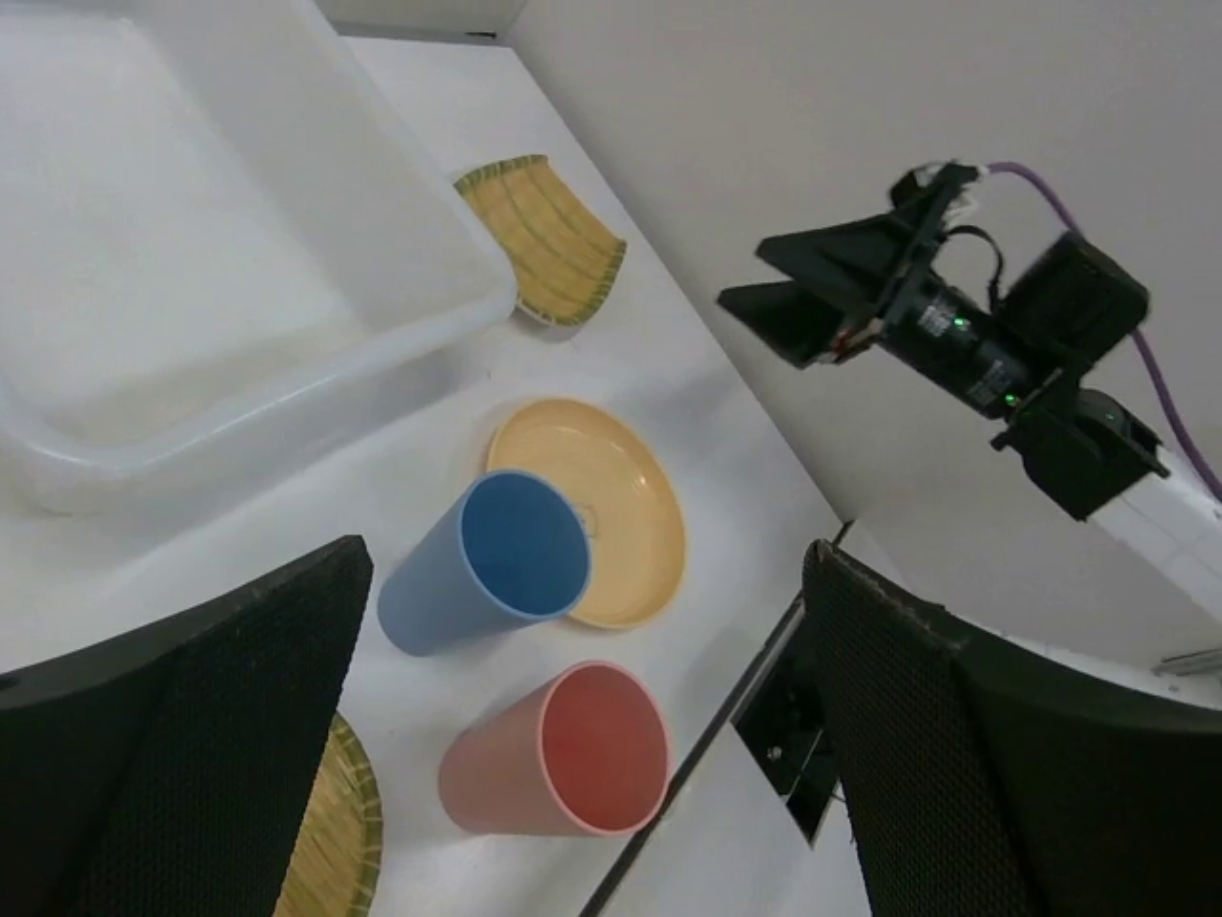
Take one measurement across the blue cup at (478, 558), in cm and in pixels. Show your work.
Actual span: about 12.5 cm
Edge pixels: (384, 585), (580, 529)
Span in pixels = sqrt((580 - 384)^2 + (585 - 529)^2) = 204 px
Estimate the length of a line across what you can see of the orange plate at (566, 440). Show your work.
Actual span: about 20.1 cm
Edge pixels: (538, 401), (656, 615)
Span in pixels = sqrt((656 - 538)^2 + (615 - 401)^2) = 244 px
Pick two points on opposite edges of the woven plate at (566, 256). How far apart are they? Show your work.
Actual span: about 16.7 cm
Edge pixels: (474, 171), (601, 303)
Span in pixels = sqrt((601 - 474)^2 + (303 - 171)^2) = 183 px
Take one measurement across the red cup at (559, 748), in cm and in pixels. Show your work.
Actual span: about 13.1 cm
Edge pixels: (449, 748), (669, 748)
Span in pixels = 669 - 449 = 220 px
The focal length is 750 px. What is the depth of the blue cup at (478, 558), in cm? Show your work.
Depth = focal length * actual span / span in pixels = 750 * 12.5 / 204 = 46.0 cm
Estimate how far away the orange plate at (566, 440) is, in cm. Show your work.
Depth = focal length * actual span / span in pixels = 750 * 20.1 / 244 = 61.8 cm
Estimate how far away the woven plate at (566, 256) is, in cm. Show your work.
Depth = focal length * actual span / span in pixels = 750 * 16.7 / 183 = 68.4 cm
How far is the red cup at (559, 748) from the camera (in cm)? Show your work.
Depth = focal length * actual span / span in pixels = 750 * 13.1 / 220 = 44.7 cm
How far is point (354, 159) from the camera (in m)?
0.514
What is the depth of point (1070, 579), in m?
0.810
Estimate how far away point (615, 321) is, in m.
0.780
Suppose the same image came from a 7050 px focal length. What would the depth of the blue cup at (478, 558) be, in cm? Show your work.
Depth = focal length * actual span / span in pixels = 7050 * 12.5 / 204 = 432.0 cm
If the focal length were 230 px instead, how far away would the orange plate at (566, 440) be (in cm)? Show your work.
Depth = focal length * actual span / span in pixels = 230 * 20.1 / 244 = 18.9 cm
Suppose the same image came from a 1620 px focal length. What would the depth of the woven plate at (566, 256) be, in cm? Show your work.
Depth = focal length * actual span / span in pixels = 1620 * 16.7 / 183 = 147.8 cm
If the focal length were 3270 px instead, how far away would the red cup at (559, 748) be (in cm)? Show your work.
Depth = focal length * actual span / span in pixels = 3270 * 13.1 / 220 = 194.7 cm
